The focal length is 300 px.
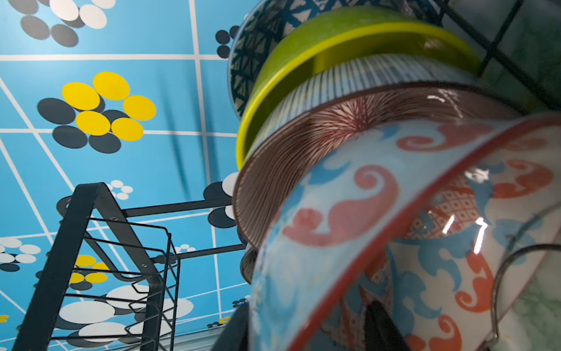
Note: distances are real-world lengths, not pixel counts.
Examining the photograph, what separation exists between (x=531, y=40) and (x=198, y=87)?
300 millimetres

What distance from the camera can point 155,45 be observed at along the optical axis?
0.297 m

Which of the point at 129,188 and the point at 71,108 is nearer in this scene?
the point at 71,108

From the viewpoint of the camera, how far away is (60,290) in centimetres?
20.5

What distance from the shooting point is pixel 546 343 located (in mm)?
118

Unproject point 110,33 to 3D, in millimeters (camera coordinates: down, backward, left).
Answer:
(-126, -283, 159)

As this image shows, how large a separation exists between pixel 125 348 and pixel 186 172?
57.4cm

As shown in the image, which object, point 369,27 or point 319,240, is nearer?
point 319,240

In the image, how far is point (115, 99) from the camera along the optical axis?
333 millimetres

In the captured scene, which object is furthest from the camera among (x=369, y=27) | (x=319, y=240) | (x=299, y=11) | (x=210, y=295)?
(x=210, y=295)

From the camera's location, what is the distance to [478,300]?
0.121 meters

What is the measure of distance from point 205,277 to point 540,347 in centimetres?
59.2

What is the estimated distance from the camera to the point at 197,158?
41.2 cm

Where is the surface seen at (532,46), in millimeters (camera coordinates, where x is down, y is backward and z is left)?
(-47, -106, -98)

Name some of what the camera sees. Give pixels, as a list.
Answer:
- floral bowl [436,248]

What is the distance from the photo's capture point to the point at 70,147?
1.211 feet

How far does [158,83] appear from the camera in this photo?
325 millimetres
